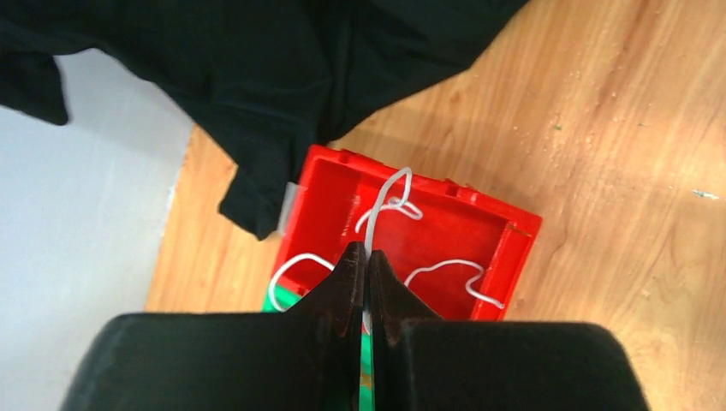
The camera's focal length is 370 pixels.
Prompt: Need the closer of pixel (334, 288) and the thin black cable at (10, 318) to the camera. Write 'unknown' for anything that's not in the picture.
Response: unknown

